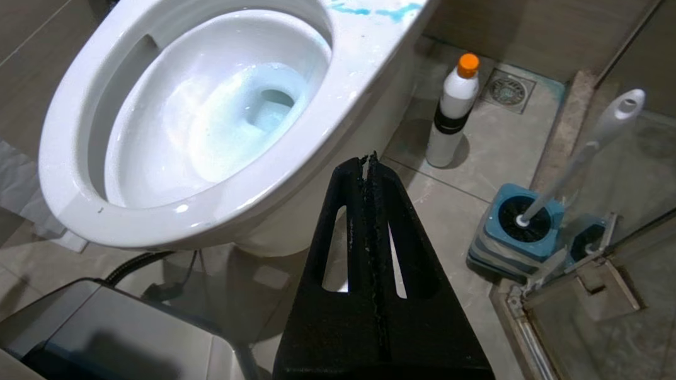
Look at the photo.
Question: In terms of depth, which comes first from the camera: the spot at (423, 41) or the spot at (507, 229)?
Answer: the spot at (507, 229)

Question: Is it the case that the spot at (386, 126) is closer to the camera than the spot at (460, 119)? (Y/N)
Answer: N

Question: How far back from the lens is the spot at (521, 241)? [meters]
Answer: 0.641 m

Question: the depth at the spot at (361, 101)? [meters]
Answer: 0.501 m

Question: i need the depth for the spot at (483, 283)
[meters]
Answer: 0.778 m

